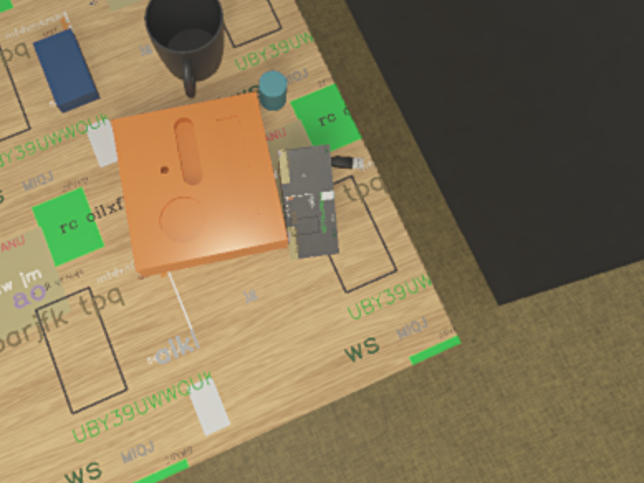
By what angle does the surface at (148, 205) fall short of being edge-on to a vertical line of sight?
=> 90°
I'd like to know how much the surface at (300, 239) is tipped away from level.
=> 34°
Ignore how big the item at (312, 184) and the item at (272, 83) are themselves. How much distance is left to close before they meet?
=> 2.7 inches
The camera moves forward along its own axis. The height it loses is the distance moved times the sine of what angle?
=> 79°
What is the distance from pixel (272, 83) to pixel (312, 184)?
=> 4.9 inches
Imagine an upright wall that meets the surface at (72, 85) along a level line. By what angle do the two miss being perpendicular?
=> 0°
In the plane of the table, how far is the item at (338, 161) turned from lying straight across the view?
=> 4°
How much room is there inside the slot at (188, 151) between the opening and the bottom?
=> 0.6 inches
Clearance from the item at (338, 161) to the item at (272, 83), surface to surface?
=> 3.3 inches
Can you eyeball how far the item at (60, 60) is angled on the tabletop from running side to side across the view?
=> 66°
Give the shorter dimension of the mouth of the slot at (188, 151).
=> 0.8 inches
